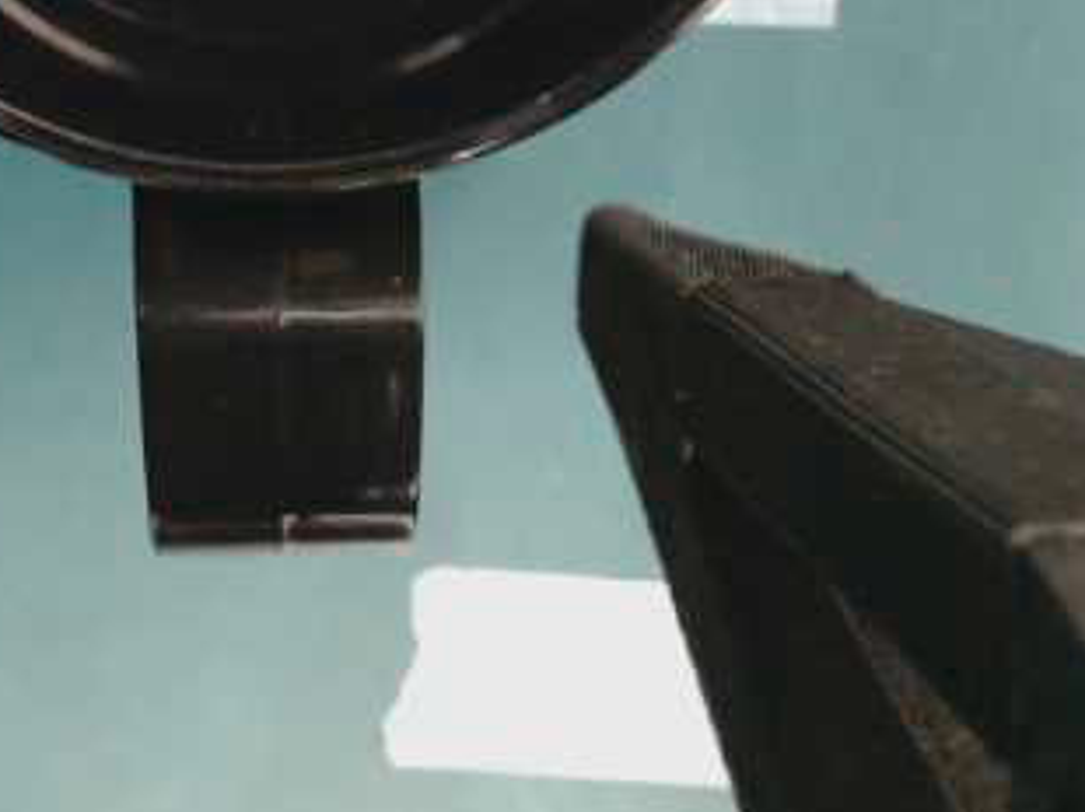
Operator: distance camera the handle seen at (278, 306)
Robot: 12.8 centimetres
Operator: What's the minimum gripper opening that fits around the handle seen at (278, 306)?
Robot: 1.6 centimetres
